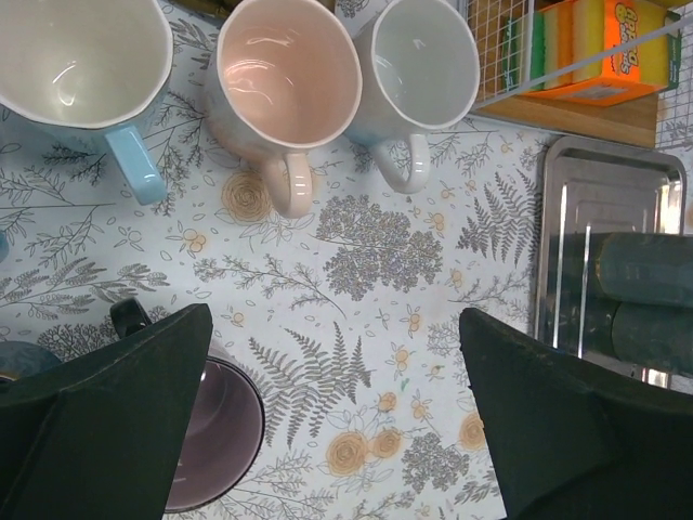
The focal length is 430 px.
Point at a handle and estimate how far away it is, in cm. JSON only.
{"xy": [126, 143], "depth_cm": 19.6}
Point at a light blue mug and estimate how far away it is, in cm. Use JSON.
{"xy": [85, 64], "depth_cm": 27.3}
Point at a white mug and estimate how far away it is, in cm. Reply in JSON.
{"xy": [417, 48], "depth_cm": 31.6}
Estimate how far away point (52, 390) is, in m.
0.075
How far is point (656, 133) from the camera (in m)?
0.526
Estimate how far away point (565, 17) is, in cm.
37.0
